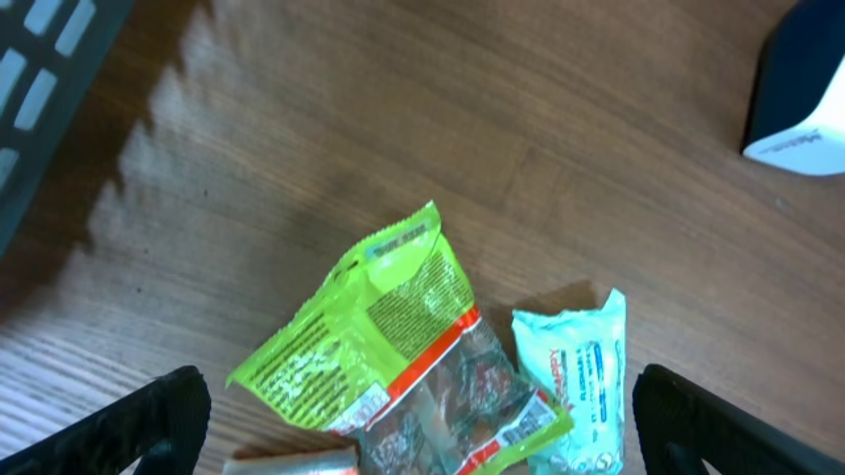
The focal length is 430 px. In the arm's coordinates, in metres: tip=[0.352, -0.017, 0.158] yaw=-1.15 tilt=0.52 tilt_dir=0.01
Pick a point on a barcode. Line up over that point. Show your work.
Barcode: at (538, 416)
Going straight down, the gripper lands at: (364, 303)
Error right in the picture ≈ 0.104 m
Error up in the picture ≈ -0.069 m
Picture right, in the arm's axes = (cos(yaw), sin(yaw)) = (cos(-1.15), sin(-1.15)) = (0.408, -0.913)
Picture up, in the arm's axes = (-sin(yaw), cos(yaw)) = (0.913, 0.408)
Move = error right · picture right + error up · picture up = 0.104 · (0.408, -0.913) + (-0.069) · (0.913, 0.408) = (-0.021, -0.123) m
New position = tip + move = (0.352, -0.017) + (-0.021, -0.123) = (0.331, -0.140) m
Length of the move = √((-0.021)² + (-0.123)²) = 0.125 m
Lined up already (within 0.02 m)? 0.125 ≥ 0.02, so no
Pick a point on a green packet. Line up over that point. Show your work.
Green packet: at (386, 371)
Going straight down, the gripper lands at: (364, 303)
Error right in the picture ≈ 0.010 m
Error up in the picture ≈ -0.033 m
Picture right, in the arm's axes = (cos(yaw), sin(yaw)) = (cos(-1.15), sin(-1.15)) = (0.408, -0.913)
Picture up, in the arm's axes = (-sin(yaw), cos(yaw)) = (0.913, 0.408)
Move = error right · picture right + error up · picture up = 0.010 · (0.408, -0.913) + (-0.033) · (0.913, 0.408) = (-0.026, -0.023) m
New position = tip + move = (0.352, -0.017) + (-0.026, -0.023) = (0.326, -0.040) m
Length of the move = √((-0.026)² + (-0.023)²) = 0.035 m
Lined up already (within 0.02 m)? 0.035 ≥ 0.02, so no
